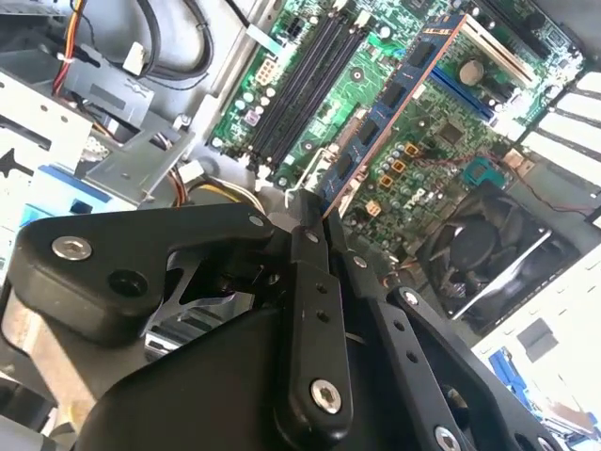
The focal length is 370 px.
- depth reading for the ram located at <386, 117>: 14 centimetres
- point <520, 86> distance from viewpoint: 32 centimetres
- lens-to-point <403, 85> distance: 14 centimetres
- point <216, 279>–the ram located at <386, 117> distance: 9 centimetres
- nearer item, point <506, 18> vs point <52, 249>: point <52, 249>
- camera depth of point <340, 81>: 32 centimetres
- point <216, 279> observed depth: 11 centimetres
